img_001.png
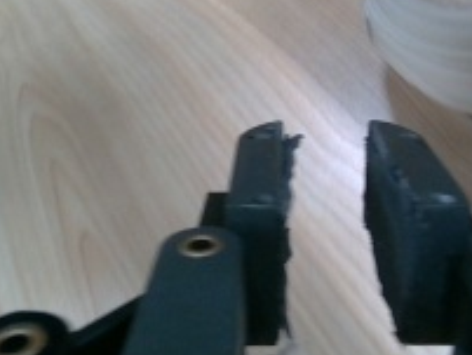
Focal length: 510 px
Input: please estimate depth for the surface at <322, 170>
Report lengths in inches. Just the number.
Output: 8.2
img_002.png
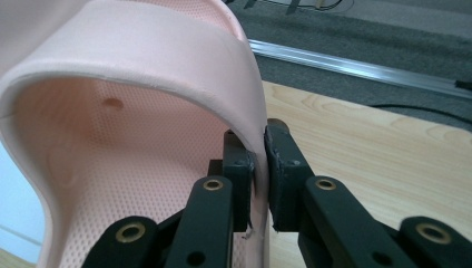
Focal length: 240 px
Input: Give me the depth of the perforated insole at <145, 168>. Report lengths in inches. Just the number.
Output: 6.5
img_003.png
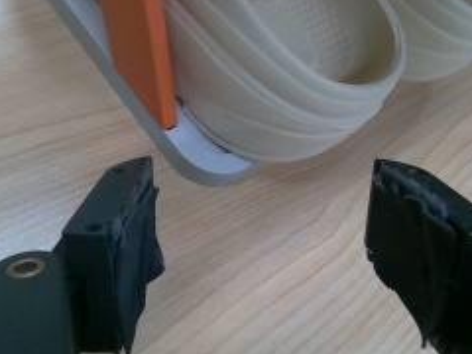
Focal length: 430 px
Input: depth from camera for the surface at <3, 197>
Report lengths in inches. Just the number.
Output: 5.9
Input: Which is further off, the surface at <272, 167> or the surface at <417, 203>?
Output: surface at <272, 167>
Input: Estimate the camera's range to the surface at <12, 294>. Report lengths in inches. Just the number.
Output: 2.4
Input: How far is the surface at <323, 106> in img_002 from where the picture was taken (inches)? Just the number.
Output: 13.9
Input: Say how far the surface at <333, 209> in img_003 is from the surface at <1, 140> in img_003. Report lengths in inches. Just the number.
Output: 5.8
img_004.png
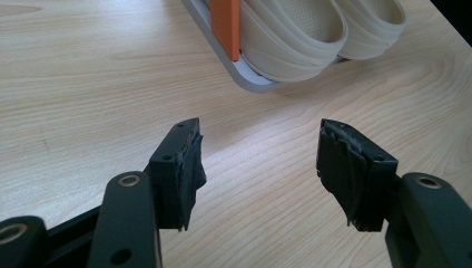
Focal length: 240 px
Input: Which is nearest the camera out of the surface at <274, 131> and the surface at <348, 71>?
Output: surface at <274, 131>
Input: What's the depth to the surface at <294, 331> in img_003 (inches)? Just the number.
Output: 6.7
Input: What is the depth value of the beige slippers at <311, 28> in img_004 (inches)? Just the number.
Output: 8.8
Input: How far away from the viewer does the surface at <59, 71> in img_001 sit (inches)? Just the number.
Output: 11.8
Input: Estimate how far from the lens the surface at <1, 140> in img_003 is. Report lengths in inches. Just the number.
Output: 6.2
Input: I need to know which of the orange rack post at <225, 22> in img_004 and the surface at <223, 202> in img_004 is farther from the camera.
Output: orange rack post at <225, 22> in img_004
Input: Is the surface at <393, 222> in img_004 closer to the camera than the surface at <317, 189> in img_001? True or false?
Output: True.
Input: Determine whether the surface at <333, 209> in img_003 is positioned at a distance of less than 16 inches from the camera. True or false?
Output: True.
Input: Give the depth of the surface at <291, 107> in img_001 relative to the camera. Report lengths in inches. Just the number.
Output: 9.1
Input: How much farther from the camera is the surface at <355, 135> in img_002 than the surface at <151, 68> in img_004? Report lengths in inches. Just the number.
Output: 5.2
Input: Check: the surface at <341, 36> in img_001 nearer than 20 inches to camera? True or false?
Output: True.
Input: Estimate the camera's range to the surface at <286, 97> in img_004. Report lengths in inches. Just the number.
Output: 9.2
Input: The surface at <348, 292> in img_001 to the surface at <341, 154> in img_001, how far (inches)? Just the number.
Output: 2.3
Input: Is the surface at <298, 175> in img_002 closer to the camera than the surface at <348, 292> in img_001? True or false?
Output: True.
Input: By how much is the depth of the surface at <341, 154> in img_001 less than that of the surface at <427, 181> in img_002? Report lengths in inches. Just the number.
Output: 3.0
